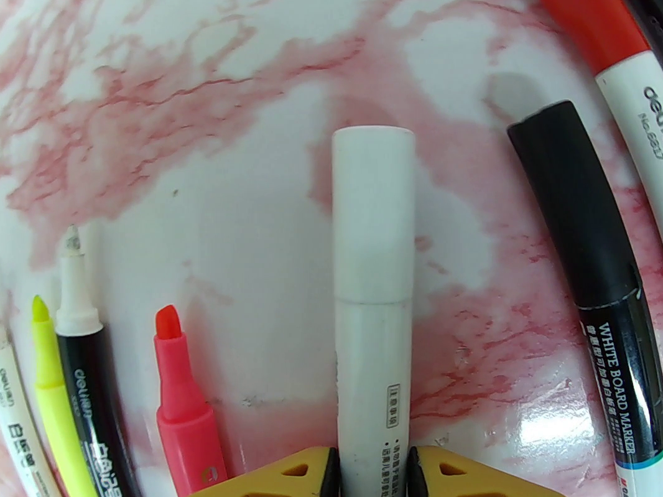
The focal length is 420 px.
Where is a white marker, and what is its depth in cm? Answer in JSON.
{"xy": [372, 383], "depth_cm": 7.5}
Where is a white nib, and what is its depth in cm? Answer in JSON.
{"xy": [79, 320], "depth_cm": 8.5}
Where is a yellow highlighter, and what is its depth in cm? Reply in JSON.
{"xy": [48, 370], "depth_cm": 8.9}
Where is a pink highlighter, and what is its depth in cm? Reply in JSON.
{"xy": [178, 395], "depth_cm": 8.5}
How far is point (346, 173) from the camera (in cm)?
7.1
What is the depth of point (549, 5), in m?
0.070
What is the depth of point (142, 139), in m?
0.089
